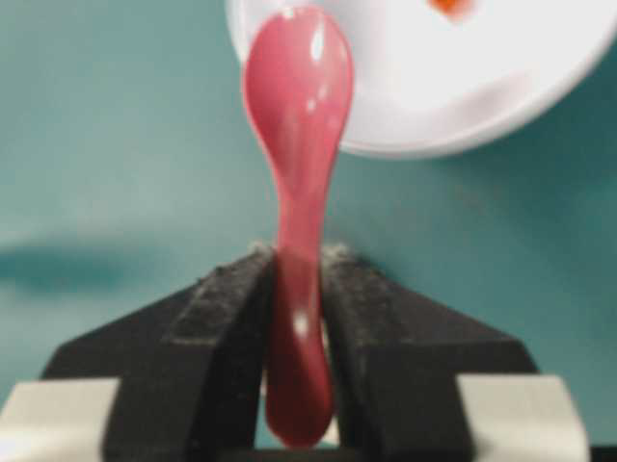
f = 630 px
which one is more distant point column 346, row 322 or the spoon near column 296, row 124 The more distant is the spoon near column 296, row 124.
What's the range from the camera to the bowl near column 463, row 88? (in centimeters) That's 28.0 cm.
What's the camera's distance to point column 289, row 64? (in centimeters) 15.7 cm.
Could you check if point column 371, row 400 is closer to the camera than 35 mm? No
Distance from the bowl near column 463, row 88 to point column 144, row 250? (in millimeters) Looks like 193 mm.
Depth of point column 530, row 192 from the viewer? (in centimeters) 27.8 cm from the camera.
